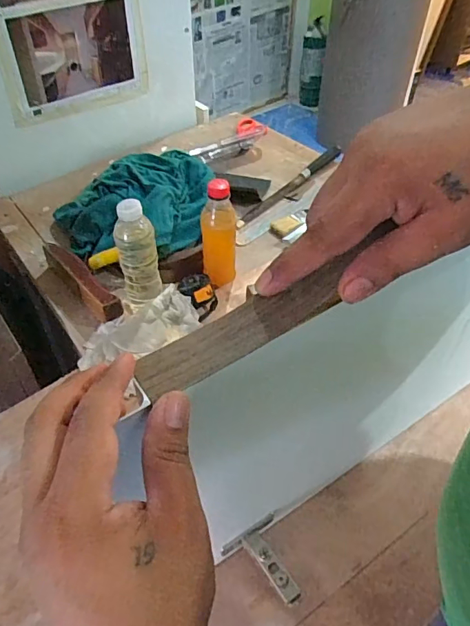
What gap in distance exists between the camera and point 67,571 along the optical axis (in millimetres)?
182

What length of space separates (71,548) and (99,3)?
1.015 m

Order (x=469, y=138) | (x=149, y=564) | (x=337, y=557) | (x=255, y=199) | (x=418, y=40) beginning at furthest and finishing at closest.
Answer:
(x=418, y=40)
(x=255, y=199)
(x=337, y=557)
(x=469, y=138)
(x=149, y=564)

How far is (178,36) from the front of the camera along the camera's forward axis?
3.428 feet

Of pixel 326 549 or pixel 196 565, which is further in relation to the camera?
pixel 326 549

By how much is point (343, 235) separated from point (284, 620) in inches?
15.04

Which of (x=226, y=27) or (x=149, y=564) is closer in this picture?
(x=149, y=564)

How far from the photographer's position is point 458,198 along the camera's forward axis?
22.5cm

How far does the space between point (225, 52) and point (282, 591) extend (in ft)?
8.767

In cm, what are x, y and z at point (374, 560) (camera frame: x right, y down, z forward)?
(13.4, 24.1, 48.7)

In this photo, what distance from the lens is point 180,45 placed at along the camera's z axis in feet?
3.498

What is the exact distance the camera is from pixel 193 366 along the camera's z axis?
0.817 ft

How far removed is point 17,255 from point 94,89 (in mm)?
423

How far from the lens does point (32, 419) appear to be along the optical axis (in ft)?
0.713

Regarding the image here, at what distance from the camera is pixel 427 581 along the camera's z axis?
47.7 centimetres

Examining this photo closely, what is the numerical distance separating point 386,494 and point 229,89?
2.609m

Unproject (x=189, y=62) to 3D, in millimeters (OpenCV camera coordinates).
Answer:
(-111, -609, 1123)

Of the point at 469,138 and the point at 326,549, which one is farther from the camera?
the point at 326,549

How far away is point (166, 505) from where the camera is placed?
208 millimetres

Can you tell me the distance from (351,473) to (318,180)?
23.83 inches

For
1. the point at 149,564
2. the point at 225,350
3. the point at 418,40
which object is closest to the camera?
the point at 149,564

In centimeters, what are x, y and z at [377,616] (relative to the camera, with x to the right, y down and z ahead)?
(12.7, 27.3, 45.4)

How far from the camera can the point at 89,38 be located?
912 millimetres
